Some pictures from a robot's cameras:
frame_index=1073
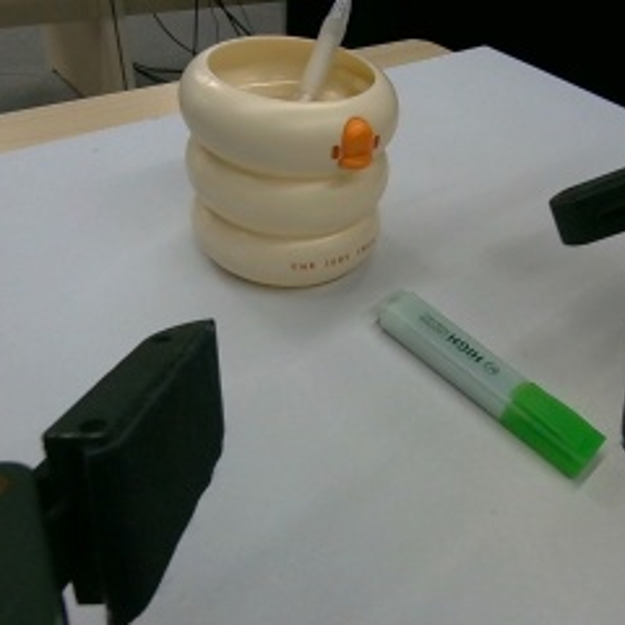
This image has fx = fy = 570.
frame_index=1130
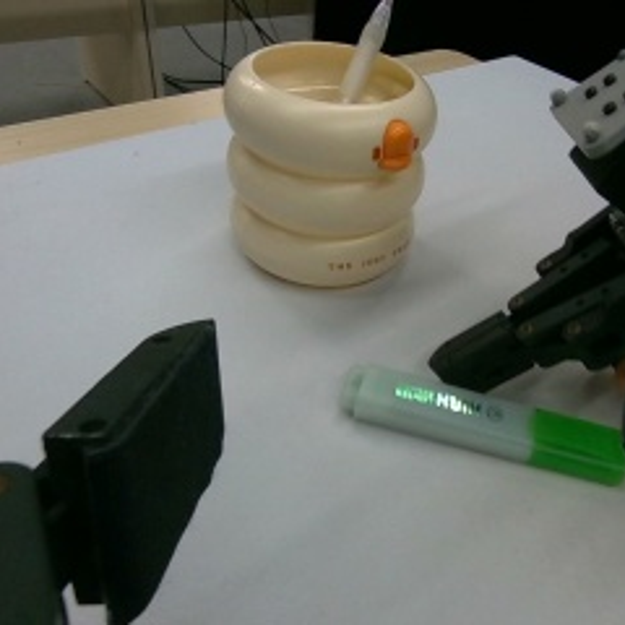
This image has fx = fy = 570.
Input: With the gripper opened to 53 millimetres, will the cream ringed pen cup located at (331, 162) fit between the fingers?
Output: no
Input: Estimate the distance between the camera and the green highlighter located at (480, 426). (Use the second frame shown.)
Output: 234 millimetres
